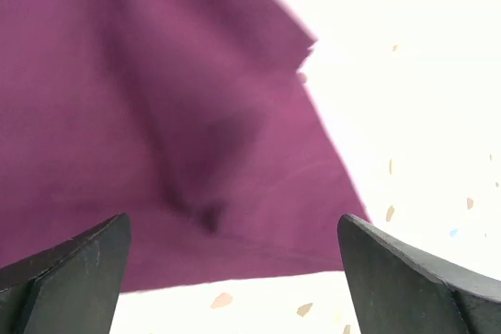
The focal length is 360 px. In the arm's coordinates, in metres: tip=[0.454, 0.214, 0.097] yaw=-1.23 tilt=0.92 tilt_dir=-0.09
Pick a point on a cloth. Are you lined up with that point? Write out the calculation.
Cloth: at (110, 85)
Going straight down, the gripper lands at: (177, 204)
Error right in the image ~ -0.039 m
Error up in the image ~ 0.063 m
Image right, in the arm's axes = (cos(yaw), sin(yaw)) = (cos(-1.23), sin(-1.23)) = (0.334, -0.942)
Image up, in the arm's axes = (-sin(yaw), cos(yaw)) = (0.942, 0.334)
Move = error right * image right + error up * image up = -0.039 * (0.334, -0.942) + 0.063 * (0.942, 0.334) = (0.046, 0.058) m
Target = tip + move = (0.454, 0.214) + (0.046, 0.058) = (0.500, 0.272) m
Distance to move = sqrt(0.046**2 + 0.058**2) = 0.074 m
Lined up (within 0.02 m)? 0.074 >= 0.02, so no
